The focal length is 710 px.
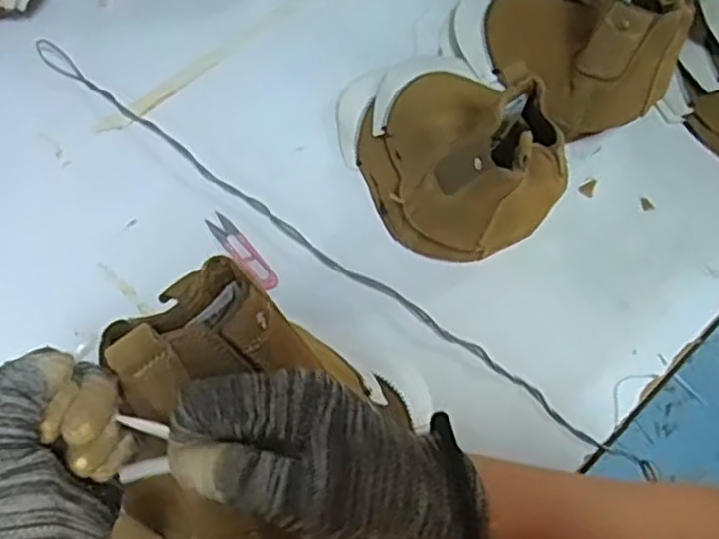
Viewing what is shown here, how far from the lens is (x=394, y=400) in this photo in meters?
0.620

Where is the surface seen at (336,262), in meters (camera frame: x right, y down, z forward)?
(-0.023, -0.008, 0.718)

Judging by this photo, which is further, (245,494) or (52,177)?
(52,177)

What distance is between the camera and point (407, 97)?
0.750 m

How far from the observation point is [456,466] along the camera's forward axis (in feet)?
0.994

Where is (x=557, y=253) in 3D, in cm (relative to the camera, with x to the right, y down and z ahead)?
(20.7, -1.7, 76.1)

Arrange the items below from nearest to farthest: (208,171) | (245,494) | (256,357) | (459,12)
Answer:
(245,494)
(256,357)
(208,171)
(459,12)

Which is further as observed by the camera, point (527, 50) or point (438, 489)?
point (527, 50)

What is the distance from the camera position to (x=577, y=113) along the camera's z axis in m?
0.738

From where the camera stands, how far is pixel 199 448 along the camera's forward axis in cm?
28.7

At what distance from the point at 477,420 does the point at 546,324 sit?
0.120 meters

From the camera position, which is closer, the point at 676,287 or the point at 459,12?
the point at 676,287

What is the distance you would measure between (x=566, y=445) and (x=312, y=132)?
413 millimetres

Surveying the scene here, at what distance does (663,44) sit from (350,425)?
0.565 meters

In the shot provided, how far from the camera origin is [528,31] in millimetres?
789

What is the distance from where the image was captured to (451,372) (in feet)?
2.274

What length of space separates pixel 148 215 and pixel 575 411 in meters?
0.468

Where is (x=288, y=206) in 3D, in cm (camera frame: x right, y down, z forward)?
(-7.4, -6.6, 73.9)

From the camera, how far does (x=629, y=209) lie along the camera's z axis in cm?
79.5

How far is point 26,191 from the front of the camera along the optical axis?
74.9 centimetres

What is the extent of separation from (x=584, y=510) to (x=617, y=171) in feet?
1.804

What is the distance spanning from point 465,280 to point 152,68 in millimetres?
424

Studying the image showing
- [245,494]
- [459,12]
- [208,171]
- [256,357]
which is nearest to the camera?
[245,494]
